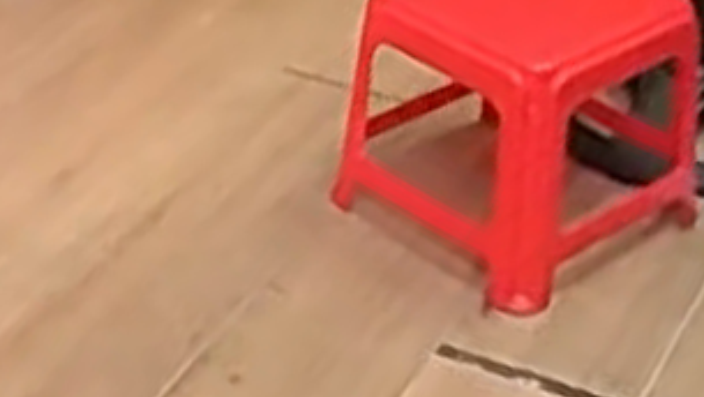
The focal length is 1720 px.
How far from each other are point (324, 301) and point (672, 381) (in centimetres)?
33.4

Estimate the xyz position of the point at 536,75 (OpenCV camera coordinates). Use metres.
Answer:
(0.159, -0.107, 1.507)

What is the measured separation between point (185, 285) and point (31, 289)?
0.612ft

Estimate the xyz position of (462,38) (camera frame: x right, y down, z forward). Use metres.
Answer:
(0.103, -0.150, 1.621)

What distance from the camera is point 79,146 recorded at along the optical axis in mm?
1929

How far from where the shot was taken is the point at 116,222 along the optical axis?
1796mm

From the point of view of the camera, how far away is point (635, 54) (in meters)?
1.716

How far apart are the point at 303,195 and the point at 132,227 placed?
185 millimetres

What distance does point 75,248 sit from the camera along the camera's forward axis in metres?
1.777

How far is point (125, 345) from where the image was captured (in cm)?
160.1

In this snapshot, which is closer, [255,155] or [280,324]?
[280,324]

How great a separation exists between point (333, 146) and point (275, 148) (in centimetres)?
8.5

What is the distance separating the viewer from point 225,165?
1.849 m

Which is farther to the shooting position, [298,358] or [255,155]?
[255,155]

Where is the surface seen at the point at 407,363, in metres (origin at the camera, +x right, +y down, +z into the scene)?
(0.049, 0.148, 1.562)

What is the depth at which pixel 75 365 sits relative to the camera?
5.212ft

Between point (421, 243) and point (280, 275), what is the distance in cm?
14.8

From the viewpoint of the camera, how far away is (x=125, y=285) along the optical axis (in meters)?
1.691

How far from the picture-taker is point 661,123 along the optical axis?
1763 mm

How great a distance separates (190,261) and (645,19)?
50.1cm
